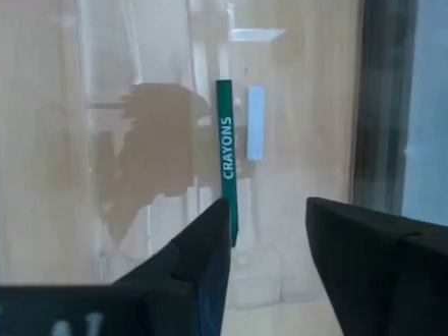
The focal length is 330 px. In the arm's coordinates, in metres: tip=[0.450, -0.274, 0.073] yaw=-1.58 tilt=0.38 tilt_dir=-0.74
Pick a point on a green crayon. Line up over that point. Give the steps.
Green crayon: at (227, 161)
Spot straight below the gripper: (220, 182)
Offset right in the picture ≈ 0.004 m
Offset up in the picture ≈ 0.012 m
Picture right, in the arm's axes = (cos(yaw), sin(yaw)) = (cos(-1.58), sin(-1.58)) = (-0.009, -1.000)
Picture up, in the arm's axes = (-sin(yaw), cos(yaw)) = (1.000, -0.009)
Move = offset right * picture right + offset up * picture up = 0.004 * (-0.009, -1.000) + 0.012 * (1.000, -0.009) = (0.012, -0.004) m
New position = tip + move = (0.450, -0.274) + (0.012, -0.004) = (0.462, -0.278) m
Distance to move = sqrt(0.012^2 + (-0.004)^2) = 0.013 m
Already lined up (within 0.02 m)? 0.013 < 0.02, so yes
